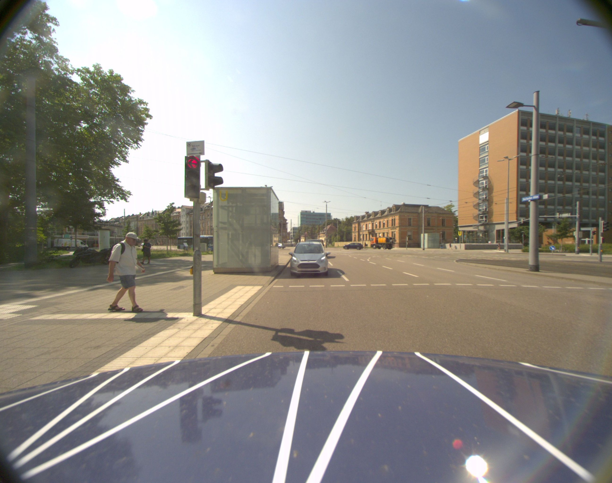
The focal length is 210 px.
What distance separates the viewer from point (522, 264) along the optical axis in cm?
1632

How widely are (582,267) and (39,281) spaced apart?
30026 mm

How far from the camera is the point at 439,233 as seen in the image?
57.8 m

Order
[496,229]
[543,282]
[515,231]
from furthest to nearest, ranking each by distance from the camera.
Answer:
[496,229] > [515,231] > [543,282]

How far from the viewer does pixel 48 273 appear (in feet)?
35.7

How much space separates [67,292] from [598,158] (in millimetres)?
117100

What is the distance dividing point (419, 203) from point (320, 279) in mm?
71994

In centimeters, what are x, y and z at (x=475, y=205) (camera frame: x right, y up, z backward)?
(5364, 1222, -6850)

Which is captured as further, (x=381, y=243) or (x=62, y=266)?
(x=381, y=243)

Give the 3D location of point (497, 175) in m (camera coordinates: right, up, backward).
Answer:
(56.78, 20.51, -64.05)

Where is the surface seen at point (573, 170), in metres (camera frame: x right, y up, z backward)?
(79.33, 21.92, -64.02)

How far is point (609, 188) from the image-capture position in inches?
2634

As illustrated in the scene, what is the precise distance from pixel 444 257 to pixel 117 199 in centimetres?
3861

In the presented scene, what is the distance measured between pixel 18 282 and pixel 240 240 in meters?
8.74

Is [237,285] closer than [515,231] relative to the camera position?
Yes

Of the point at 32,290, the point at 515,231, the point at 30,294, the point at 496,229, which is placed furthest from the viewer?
the point at 496,229

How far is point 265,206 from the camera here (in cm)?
1039

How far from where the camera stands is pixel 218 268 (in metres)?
10.4

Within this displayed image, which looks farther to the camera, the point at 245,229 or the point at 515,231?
the point at 515,231

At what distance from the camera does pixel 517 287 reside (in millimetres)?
7442

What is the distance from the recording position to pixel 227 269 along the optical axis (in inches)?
409

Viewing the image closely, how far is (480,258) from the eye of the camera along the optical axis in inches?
894

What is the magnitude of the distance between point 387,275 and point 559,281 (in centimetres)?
690
